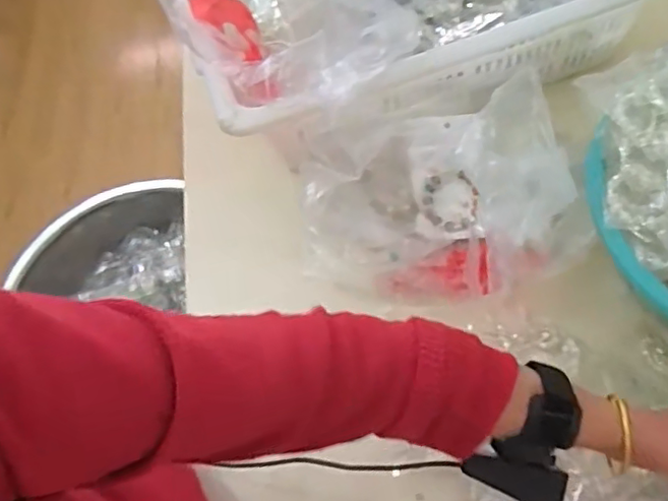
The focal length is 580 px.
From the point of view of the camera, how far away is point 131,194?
96.4 centimetres

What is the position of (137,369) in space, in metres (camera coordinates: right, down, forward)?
(-0.077, 0.048, 0.260)

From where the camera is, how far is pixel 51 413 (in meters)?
0.238

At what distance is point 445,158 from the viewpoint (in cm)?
57.0

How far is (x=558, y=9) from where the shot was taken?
52.5cm

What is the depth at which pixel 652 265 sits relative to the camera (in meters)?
0.415

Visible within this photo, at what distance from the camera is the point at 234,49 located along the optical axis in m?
0.559

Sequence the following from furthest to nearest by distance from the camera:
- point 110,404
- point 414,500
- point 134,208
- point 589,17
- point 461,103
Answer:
point 134,208
point 461,103
point 589,17
point 414,500
point 110,404

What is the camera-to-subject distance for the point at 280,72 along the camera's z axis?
49.0 cm

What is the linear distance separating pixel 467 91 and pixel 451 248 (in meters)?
0.175

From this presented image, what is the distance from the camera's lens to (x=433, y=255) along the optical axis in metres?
0.538

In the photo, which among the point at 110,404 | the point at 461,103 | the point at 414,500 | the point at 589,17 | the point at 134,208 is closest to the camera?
the point at 110,404

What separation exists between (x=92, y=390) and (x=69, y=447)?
0.022m

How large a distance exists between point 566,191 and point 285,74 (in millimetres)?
249

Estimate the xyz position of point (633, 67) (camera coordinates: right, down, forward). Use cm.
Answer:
(27.0, -16.5, 47.8)

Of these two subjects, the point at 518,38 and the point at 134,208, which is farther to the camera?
the point at 134,208

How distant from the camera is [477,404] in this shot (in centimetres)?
33.3

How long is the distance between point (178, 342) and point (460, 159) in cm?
37.6

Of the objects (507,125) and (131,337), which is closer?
(131,337)

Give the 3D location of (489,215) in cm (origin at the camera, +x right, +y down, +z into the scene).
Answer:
(11.5, -2.6, 41.0)

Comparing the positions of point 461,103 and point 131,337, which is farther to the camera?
point 461,103

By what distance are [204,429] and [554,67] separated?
0.533 meters

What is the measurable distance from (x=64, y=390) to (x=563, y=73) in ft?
1.935
